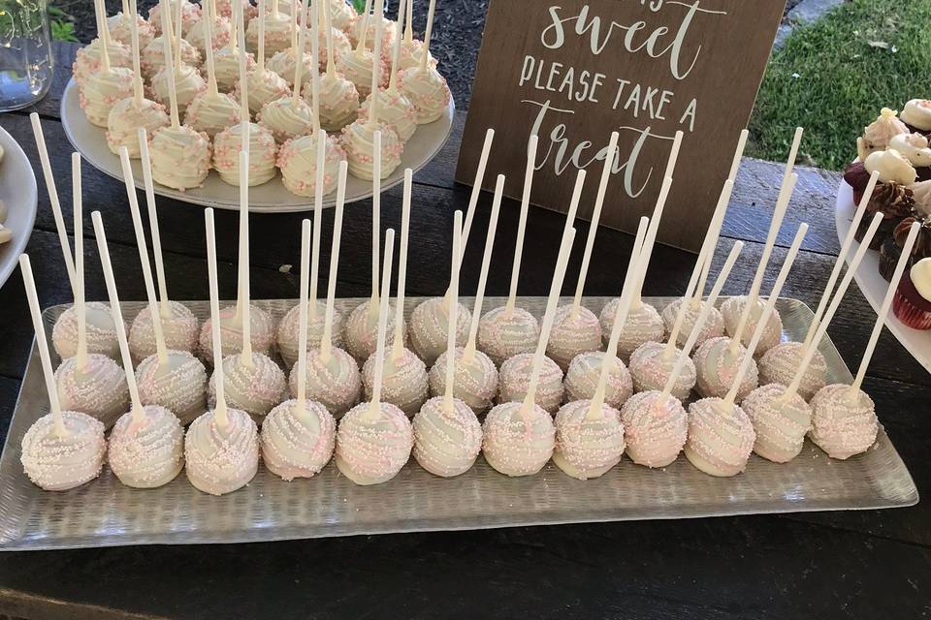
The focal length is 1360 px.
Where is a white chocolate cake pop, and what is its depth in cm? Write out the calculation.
Location: (374, 418)
Edges: (369, 482), (390, 229)
Apparent size = sqrt((390 - 369)^2 + (482 - 229)^2) = 254 px
Real size: about 14.3 cm
Distance = focal length * real size / apparent size = 1360 * 14.3 / 254 = 76.6 cm
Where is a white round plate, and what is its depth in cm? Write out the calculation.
Location: (262, 192)
Edges: (76, 148), (419, 169)
Apparent size = sqrt((419 - 76)^2 + (169 - 148)^2) = 344 px
Real size: about 22.8 cm
Distance = focal length * real size / apparent size = 1360 * 22.8 / 344 = 90.1 cm
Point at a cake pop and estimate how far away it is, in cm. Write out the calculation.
Location: (223, 423)
Edges: (209, 208), (223, 493)
Apparent size = sqrt((223 - 209)^2 + (493 - 208)^2) = 285 px
Real size: about 15.7 cm
Distance = focal length * real size / apparent size = 1360 * 15.7 / 285 = 74.9 cm
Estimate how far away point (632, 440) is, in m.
0.798
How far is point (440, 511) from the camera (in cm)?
76.5
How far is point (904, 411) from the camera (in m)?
0.897
